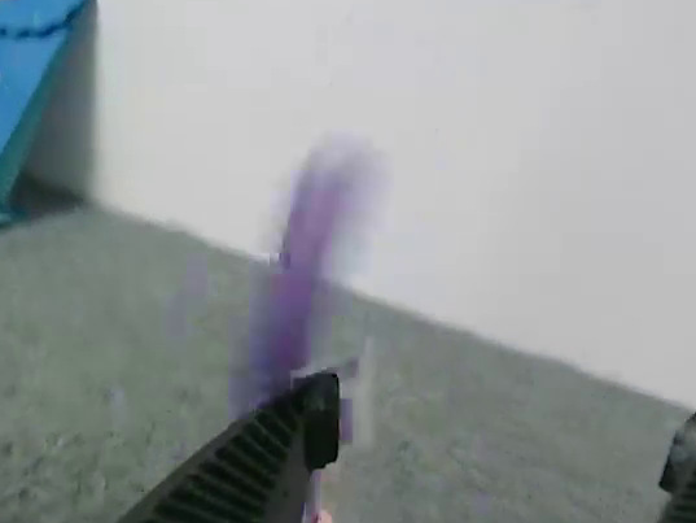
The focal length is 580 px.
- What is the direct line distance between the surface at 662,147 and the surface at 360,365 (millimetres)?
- ~300 millimetres
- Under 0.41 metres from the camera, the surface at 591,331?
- No
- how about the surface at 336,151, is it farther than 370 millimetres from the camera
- Yes
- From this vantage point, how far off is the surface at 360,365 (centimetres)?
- ~49.1 centimetres
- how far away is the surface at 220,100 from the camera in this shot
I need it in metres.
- ~0.567 metres
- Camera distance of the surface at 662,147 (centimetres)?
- ~45.0 centimetres
